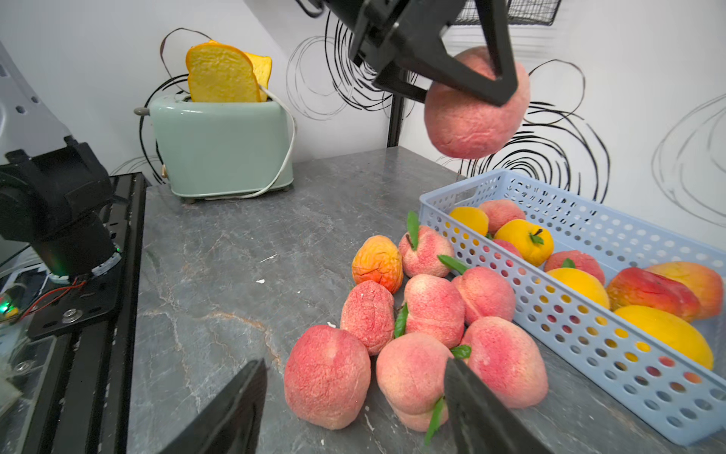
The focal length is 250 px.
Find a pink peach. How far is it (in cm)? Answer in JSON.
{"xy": [329, 363], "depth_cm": 19.6}
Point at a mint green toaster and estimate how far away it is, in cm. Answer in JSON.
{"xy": [225, 145], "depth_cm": 45.2}
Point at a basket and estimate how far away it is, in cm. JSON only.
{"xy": [618, 237], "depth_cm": 38.9}
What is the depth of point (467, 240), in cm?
33.5
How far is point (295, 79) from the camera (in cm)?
66.6
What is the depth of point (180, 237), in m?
0.41
